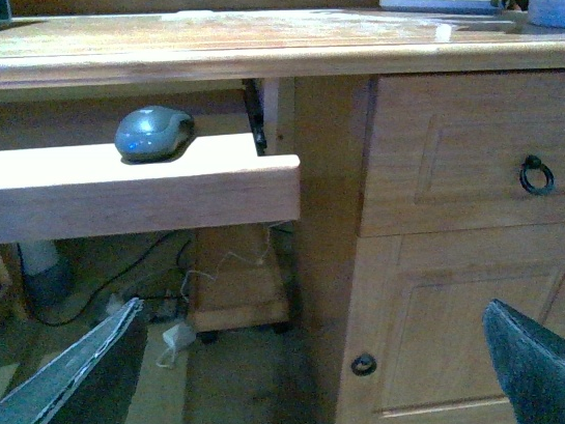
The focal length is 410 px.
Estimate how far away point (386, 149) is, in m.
0.461
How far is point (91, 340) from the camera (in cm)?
8.2
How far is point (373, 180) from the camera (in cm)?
48.3
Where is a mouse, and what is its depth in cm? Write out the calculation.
Pixel: (152, 134)
Edge pixels: (115, 134), (191, 134)
Size in the image = 191 - 115 = 76 px
Physical size ~ 6.2 cm
Depth = focal length * physical size / size in the image = 410 * 6.2 / 76 = 33.4 cm
